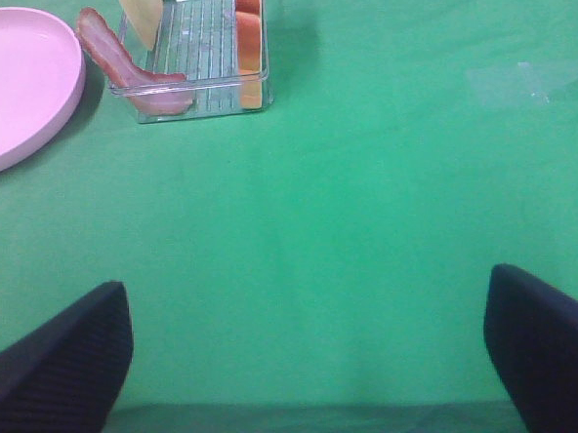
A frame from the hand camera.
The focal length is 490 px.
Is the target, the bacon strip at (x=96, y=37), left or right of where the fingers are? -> left
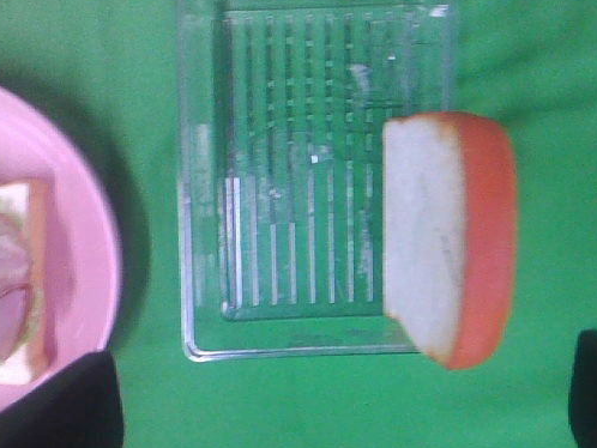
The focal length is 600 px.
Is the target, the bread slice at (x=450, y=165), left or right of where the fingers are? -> right
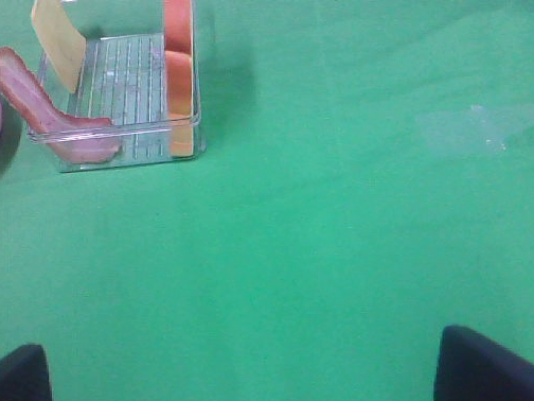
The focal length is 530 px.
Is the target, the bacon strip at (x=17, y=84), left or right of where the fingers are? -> left
